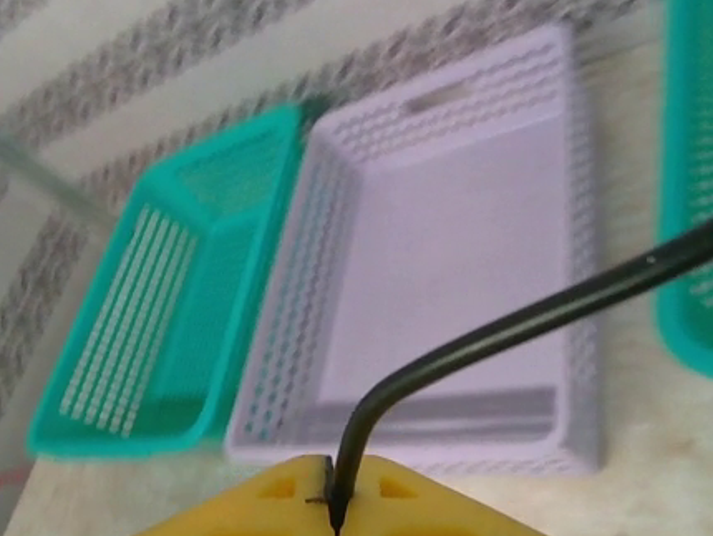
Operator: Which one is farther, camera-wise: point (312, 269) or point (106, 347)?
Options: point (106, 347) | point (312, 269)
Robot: point (106, 347)
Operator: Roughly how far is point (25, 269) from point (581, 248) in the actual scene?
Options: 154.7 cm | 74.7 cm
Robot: 74.7 cm
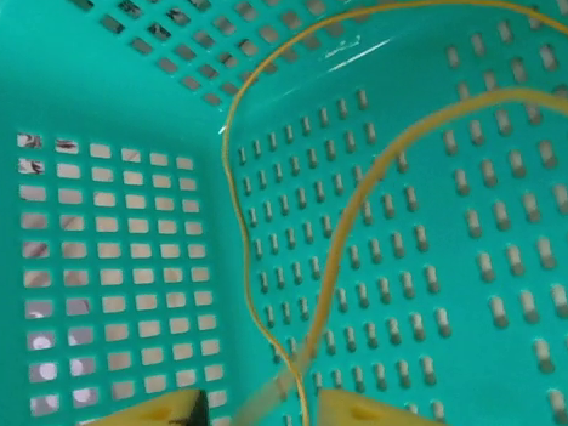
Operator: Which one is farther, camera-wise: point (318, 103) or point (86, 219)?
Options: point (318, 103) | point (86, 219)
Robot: point (318, 103)
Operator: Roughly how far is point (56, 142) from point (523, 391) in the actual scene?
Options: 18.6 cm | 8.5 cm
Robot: 18.6 cm
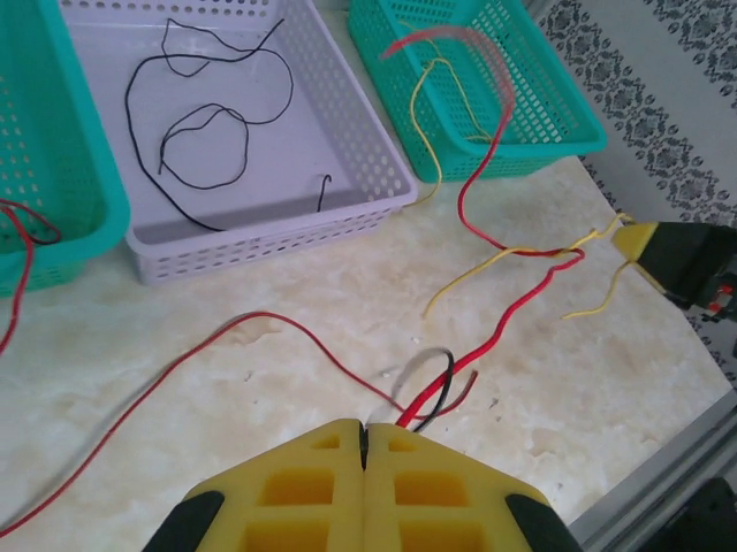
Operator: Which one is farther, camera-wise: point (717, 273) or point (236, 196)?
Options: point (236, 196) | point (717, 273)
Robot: point (236, 196)
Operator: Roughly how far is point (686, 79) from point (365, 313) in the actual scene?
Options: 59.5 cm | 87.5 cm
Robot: 59.5 cm
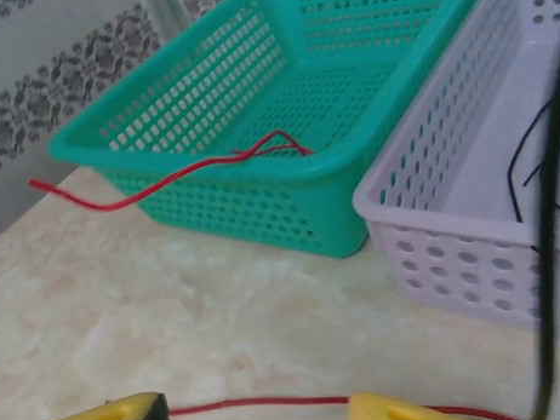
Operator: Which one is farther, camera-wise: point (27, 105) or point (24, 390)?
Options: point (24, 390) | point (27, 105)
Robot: point (27, 105)
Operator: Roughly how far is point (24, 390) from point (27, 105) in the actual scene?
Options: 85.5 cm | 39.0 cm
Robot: 39.0 cm
